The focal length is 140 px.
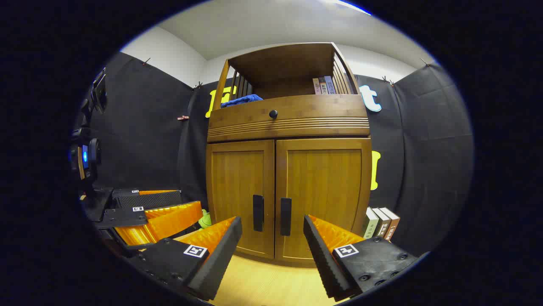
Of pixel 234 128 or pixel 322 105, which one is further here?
pixel 234 128

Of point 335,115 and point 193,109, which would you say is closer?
point 335,115

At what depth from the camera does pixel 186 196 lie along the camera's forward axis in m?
0.95

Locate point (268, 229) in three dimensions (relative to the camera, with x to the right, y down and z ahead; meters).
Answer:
(-0.013, 0.285, 0.405)

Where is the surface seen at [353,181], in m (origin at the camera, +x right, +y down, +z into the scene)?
(0.224, 0.081, 0.322)

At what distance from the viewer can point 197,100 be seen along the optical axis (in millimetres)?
1072

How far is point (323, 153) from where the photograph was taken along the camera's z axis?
0.36 meters

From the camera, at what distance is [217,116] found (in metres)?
0.49

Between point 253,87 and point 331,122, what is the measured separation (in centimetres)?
79.1

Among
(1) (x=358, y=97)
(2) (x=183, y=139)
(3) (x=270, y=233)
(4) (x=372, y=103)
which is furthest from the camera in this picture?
(2) (x=183, y=139)

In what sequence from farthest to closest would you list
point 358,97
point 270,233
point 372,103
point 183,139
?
1. point 183,139
2. point 372,103
3. point 270,233
4. point 358,97

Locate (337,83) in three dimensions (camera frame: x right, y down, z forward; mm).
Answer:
(348, -445, 575)

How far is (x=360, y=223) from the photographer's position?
0.30 metres

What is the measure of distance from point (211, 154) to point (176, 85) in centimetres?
109.3

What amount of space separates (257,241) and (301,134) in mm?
462

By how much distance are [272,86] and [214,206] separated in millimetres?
906

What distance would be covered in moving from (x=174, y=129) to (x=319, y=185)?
3.872 ft

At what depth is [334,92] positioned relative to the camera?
560mm

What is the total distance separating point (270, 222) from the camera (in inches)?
15.90

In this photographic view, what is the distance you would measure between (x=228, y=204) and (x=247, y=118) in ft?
1.17

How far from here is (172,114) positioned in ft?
2.93

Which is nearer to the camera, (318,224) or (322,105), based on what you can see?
(318,224)

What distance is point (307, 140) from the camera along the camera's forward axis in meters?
0.37
